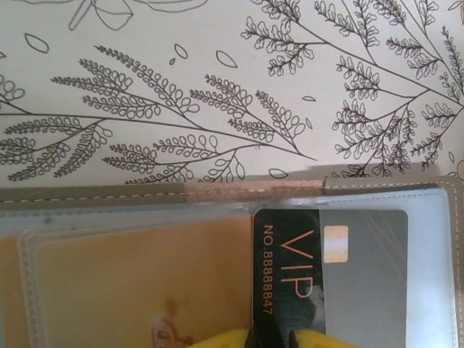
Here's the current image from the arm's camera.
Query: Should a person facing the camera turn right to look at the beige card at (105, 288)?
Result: yes
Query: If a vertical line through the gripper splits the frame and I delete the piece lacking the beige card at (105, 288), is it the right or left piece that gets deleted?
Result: right
